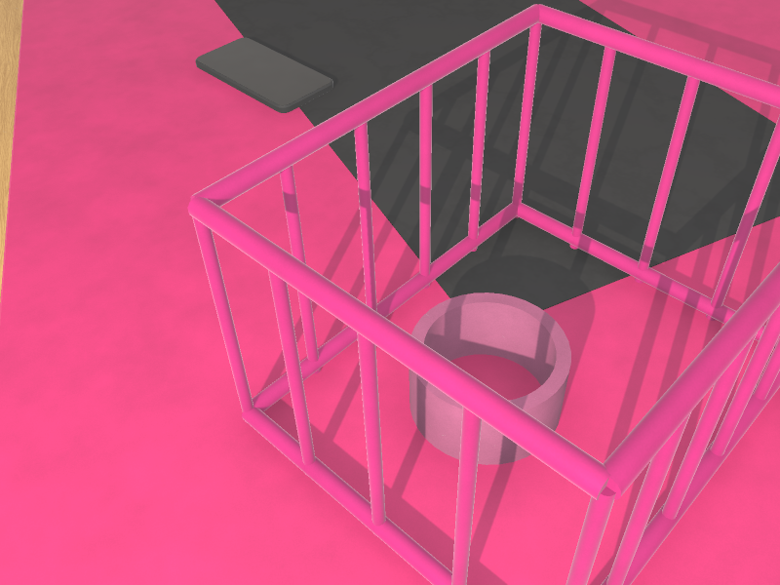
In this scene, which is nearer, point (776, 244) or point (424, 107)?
point (424, 107)

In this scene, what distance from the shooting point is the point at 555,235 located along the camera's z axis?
1.926 ft

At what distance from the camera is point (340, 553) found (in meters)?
0.415

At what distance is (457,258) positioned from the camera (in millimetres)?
566

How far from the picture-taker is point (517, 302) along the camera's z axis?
0.477 meters

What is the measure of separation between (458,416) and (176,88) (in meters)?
0.501

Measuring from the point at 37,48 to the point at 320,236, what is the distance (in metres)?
0.456

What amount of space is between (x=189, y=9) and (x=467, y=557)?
29.44 inches

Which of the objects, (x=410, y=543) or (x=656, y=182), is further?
(x=656, y=182)

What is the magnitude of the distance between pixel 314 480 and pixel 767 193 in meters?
0.432

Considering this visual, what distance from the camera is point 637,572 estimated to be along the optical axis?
0.392 metres

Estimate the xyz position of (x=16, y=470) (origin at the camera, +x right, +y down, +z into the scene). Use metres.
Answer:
(-0.218, 0.104, 0.458)

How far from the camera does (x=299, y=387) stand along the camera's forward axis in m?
0.393

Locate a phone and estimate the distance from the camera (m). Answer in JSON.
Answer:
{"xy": [264, 74], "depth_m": 0.767}

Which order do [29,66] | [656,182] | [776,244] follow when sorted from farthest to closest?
[29,66] > [656,182] > [776,244]

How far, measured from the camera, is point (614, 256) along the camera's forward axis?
1.832ft

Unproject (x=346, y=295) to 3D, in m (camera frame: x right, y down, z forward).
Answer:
(-0.017, 0.001, 0.311)

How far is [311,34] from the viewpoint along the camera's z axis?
0.843 m
